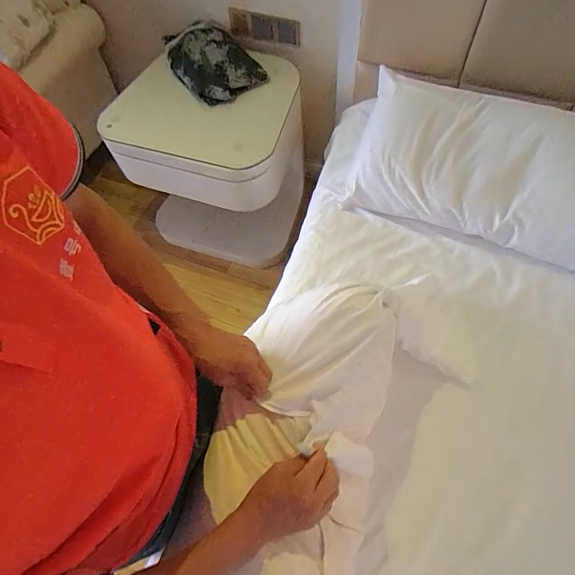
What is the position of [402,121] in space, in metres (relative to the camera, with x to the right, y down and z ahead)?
(0.323, -0.466, 1.095)

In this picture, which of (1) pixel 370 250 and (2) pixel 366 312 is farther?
(1) pixel 370 250

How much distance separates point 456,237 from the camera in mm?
1011

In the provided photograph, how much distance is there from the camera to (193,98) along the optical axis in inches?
50.20

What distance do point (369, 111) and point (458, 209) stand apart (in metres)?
0.46

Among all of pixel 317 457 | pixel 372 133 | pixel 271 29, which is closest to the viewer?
pixel 317 457

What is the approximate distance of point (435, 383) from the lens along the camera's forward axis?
2.693 feet

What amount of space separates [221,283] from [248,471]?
110.4 centimetres

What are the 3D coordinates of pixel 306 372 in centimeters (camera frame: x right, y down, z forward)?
(2.8, 12.6, 57.9)

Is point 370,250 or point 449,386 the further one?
point 370,250

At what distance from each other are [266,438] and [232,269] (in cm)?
110.9

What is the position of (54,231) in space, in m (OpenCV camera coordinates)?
(-0.174, -0.042, 0.300)

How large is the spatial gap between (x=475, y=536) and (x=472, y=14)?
128.0 centimetres

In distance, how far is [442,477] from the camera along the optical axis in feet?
2.68

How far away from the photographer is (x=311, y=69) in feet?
4.42

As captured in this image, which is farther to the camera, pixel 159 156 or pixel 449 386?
pixel 159 156

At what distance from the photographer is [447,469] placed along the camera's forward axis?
82.4 cm

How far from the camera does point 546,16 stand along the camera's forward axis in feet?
3.25

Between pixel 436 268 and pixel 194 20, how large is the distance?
123.7cm

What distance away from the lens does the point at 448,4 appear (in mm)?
1074

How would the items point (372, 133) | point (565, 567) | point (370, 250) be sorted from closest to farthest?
point (565, 567)
point (370, 250)
point (372, 133)

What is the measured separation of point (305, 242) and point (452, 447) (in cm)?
60.1

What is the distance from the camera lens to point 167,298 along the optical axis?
0.54 m
